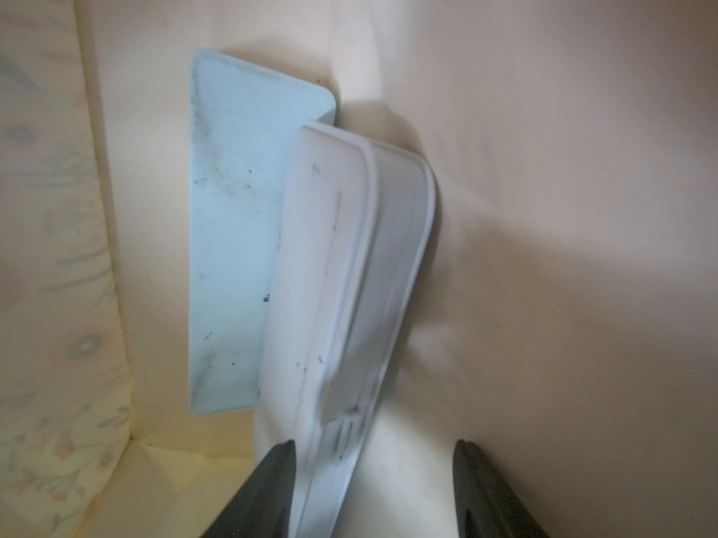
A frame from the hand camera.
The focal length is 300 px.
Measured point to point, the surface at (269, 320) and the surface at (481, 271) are 10.1 centimetres apart.
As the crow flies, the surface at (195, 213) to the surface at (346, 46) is 8.5 centimetres.
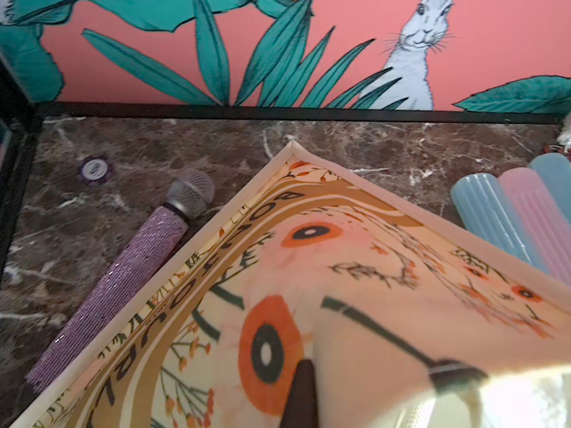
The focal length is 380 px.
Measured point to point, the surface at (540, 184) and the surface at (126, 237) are 57.1 centimetres apart.
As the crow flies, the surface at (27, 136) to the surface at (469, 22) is 59.7 centimetres.
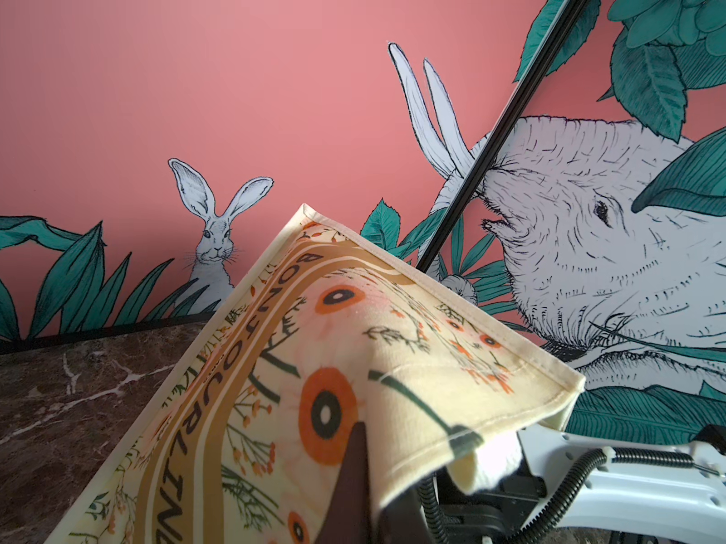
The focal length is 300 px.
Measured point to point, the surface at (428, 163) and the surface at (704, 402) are 73.0 centimetres apart.
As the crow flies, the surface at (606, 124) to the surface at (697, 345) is 45.8 centimetres.
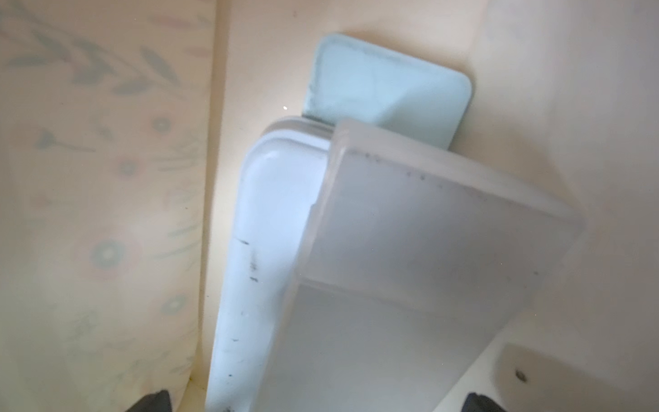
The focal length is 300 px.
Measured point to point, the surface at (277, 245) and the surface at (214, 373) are 7.9 centimetres apart.
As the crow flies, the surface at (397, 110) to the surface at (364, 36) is 2.8 centimetres.
